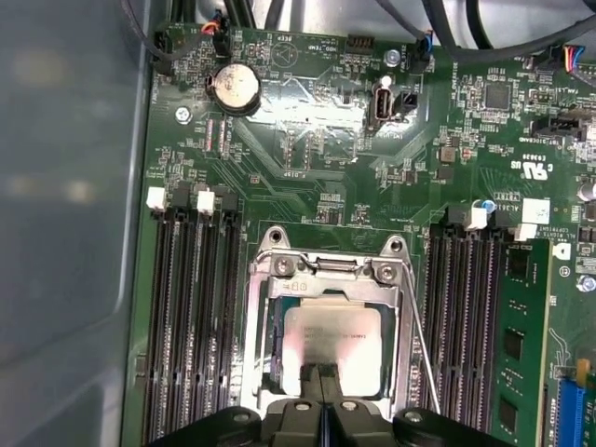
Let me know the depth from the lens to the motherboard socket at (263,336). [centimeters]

16.6 centimeters

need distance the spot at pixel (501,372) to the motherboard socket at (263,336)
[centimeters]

10.6 centimeters

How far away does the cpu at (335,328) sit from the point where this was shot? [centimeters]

16.1 centimeters

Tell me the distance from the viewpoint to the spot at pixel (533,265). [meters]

0.147 meters

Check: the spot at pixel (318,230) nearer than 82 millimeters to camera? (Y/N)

N

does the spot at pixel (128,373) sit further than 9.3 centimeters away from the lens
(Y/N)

Y

